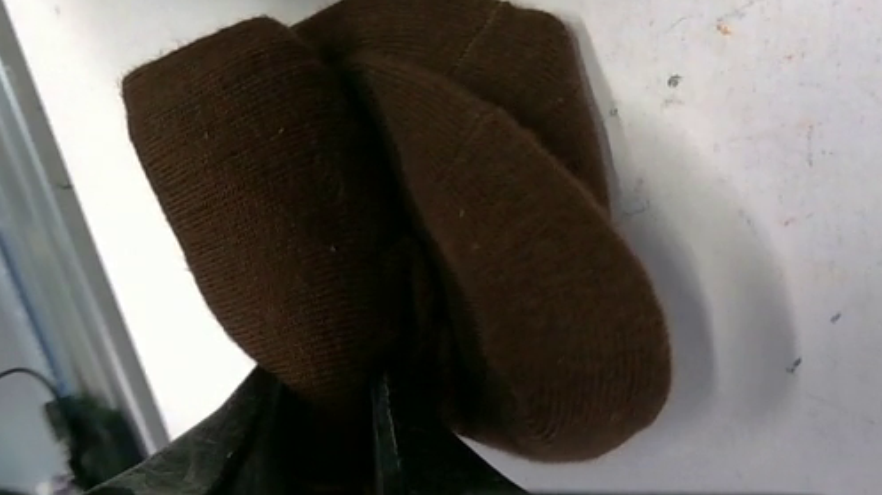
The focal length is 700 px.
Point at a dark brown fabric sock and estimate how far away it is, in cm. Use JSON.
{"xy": [377, 176], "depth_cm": 12.0}
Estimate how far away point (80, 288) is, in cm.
26.9
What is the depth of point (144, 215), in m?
0.219
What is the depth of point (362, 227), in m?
0.118
